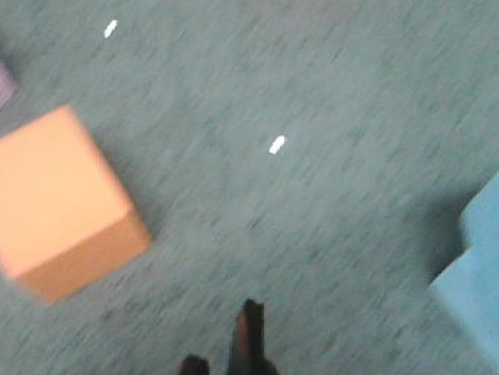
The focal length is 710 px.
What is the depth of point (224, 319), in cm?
35.2
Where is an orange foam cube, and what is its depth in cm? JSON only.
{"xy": [51, 210], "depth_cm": 30.8}
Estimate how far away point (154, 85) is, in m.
0.392
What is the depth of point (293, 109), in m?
0.384
